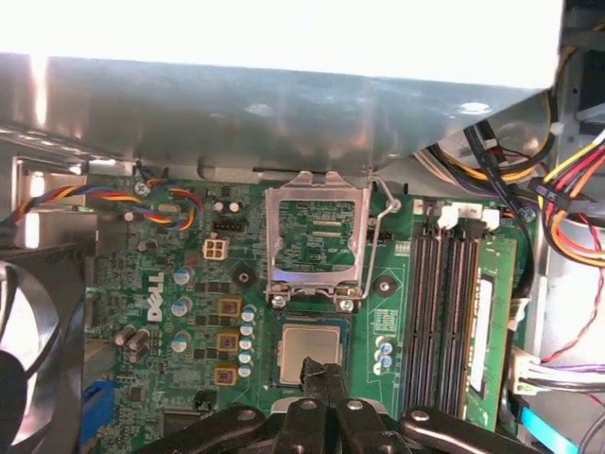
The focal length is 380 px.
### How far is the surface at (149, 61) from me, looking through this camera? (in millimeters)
58 mm

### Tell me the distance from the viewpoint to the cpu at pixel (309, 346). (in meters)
0.196 m

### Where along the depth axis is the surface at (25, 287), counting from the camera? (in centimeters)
12.9 cm

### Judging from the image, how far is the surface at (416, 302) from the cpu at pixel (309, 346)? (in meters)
0.061 m

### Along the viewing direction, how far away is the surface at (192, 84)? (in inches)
2.6 in

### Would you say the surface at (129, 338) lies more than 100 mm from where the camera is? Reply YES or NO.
YES

